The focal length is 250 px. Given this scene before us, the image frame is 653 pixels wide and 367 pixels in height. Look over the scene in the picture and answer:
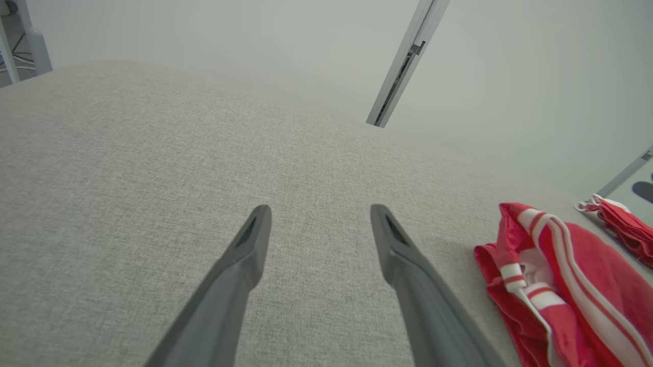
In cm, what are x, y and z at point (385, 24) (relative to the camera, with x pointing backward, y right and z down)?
(-64.1, 15.4, -44.1)

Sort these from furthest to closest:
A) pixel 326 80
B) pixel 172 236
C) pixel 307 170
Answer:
pixel 326 80 → pixel 307 170 → pixel 172 236

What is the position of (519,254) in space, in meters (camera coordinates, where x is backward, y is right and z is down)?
(-0.194, 0.152, 0.048)

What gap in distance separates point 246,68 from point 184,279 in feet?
2.33

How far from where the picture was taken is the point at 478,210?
30.9cm

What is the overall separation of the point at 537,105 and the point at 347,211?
0.89 meters

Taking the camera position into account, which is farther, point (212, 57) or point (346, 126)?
point (212, 57)

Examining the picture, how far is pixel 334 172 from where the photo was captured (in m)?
0.27

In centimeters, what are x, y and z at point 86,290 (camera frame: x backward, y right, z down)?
(-12.9, -12.9, 5.3)

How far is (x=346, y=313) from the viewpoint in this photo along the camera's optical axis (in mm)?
164

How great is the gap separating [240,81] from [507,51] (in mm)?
760

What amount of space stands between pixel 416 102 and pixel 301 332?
2.561 ft

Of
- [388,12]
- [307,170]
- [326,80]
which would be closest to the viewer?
[307,170]

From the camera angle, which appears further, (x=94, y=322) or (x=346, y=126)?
(x=346, y=126)

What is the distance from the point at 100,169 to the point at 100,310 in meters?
0.12

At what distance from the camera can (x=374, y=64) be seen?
704 millimetres

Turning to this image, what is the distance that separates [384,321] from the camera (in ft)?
0.55

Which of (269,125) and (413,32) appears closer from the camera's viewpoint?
(269,125)

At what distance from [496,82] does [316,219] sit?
80.4 centimetres

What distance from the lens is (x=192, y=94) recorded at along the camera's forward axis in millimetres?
326

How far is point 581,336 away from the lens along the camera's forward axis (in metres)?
0.16

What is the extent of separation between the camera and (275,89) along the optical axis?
0.73 metres

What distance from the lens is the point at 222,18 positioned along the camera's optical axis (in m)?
0.63
